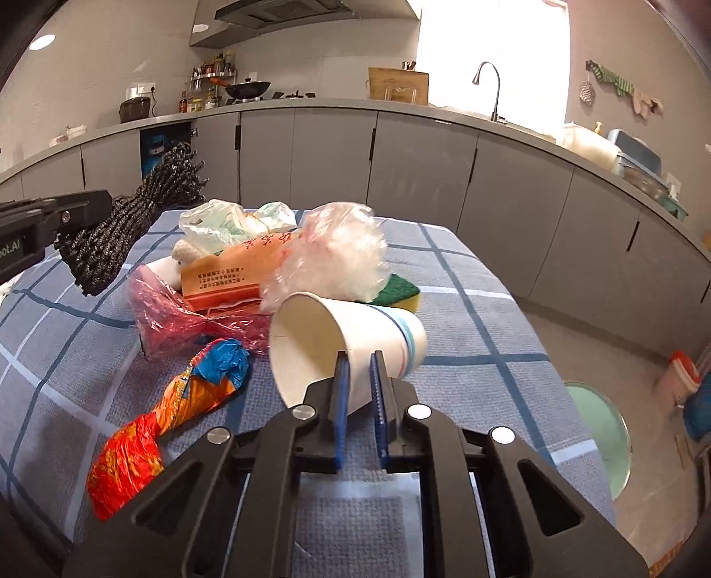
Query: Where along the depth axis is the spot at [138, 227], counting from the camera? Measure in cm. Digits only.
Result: 12.7
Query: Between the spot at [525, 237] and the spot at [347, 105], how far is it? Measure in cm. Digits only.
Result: 95.1
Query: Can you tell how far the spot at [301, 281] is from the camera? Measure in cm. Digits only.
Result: 17.3
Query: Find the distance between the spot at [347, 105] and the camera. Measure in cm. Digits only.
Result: 99.7
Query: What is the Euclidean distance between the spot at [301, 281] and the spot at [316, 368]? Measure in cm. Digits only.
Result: 5.6
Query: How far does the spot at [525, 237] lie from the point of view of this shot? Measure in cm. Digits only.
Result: 98.3
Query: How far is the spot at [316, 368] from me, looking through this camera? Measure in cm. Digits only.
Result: 15.5
